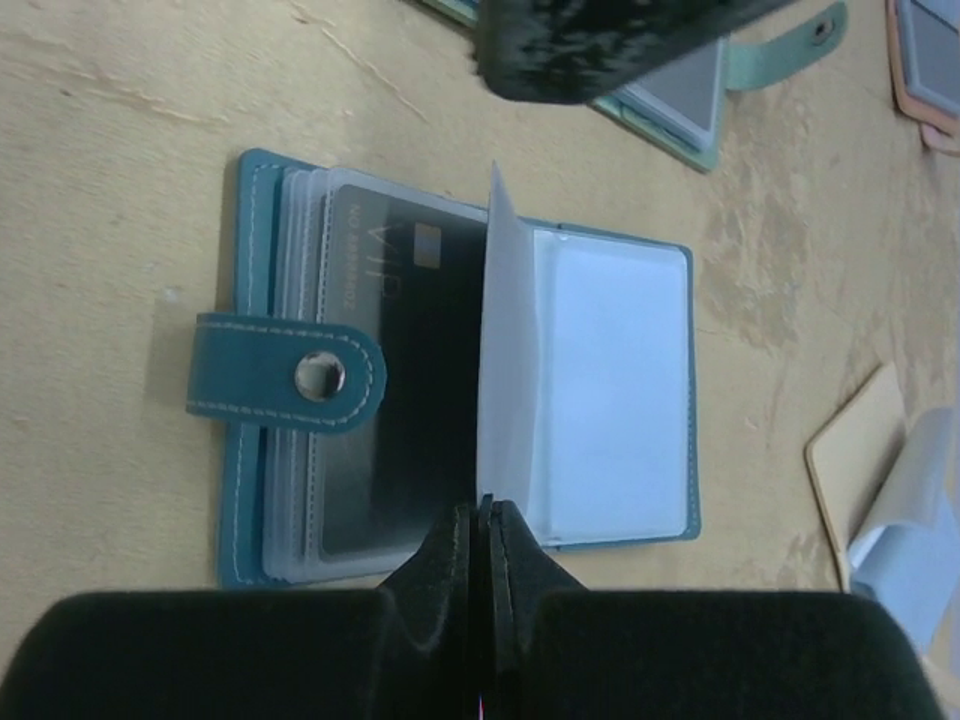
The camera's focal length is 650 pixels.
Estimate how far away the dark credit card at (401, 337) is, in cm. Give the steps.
Real size: about 8.6 cm
Edge pixels: (392, 547), (407, 201)
Apparent size = sqrt((407 - 392)^2 + (547 - 201)^2) = 346 px
Depth = focal length * real size / apparent size = 650 * 8.6 / 346 = 16.2 cm
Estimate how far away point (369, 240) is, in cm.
15.8
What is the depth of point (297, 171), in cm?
15.7
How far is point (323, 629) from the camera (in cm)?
3.2
